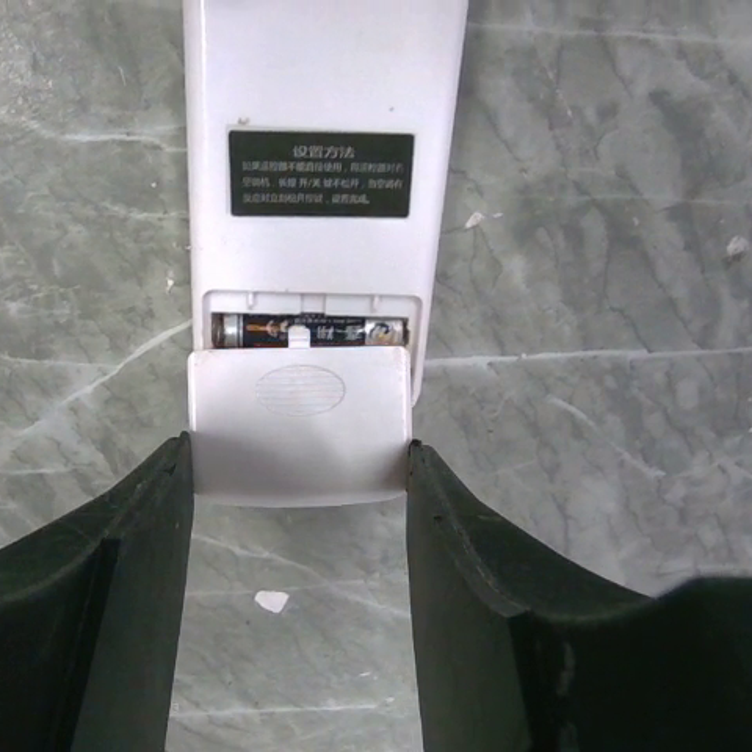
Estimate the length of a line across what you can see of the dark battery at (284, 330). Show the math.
True span ≈ 4.3 cm
Edges: (212, 330), (406, 330)
Span in pixels = 406 − 212 = 194 px
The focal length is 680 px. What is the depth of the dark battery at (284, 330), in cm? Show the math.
Distance = focal length × true span / span in pixels = 680 × 4.3 / 194 = 15.1 cm
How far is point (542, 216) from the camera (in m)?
0.16
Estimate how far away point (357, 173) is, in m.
0.14
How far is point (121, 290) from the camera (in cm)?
16.4
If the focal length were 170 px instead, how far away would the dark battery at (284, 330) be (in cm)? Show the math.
Distance = focal length × true span / span in pixels = 170 × 4.3 / 194 = 3.8 cm
